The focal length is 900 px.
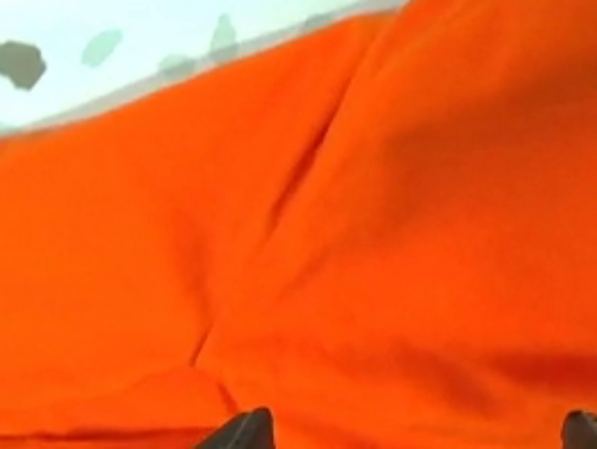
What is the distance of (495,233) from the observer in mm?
246

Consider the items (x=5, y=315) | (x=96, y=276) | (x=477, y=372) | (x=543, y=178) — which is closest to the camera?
(x=543, y=178)

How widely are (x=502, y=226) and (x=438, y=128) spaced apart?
41 mm

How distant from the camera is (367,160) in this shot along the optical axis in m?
0.24

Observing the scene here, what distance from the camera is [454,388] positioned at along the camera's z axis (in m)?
0.26

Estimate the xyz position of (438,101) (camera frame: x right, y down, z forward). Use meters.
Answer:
(0.033, -0.029, 0.212)

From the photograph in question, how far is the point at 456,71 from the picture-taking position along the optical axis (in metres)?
0.20

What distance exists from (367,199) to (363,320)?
0.137ft

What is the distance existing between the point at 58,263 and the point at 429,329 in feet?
0.41

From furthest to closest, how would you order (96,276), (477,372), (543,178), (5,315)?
(5,315)
(96,276)
(477,372)
(543,178)

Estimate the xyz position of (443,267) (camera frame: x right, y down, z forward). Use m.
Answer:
(0.042, 0.012, 0.255)

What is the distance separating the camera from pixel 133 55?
27.6 centimetres

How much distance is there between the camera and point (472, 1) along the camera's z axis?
0.20m

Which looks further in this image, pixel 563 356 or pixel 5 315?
pixel 5 315

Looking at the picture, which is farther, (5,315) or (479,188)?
(5,315)

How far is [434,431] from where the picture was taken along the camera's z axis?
271 mm

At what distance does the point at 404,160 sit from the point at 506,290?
0.165ft

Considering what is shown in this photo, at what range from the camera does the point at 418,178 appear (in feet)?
0.79

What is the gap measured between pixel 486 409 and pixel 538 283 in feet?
0.14

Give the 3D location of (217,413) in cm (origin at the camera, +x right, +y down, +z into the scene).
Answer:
(-2.8, 6.5, 31.1)

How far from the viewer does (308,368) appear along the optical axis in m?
0.28

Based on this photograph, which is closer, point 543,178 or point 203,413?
point 543,178

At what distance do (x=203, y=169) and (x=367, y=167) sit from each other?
5.2cm
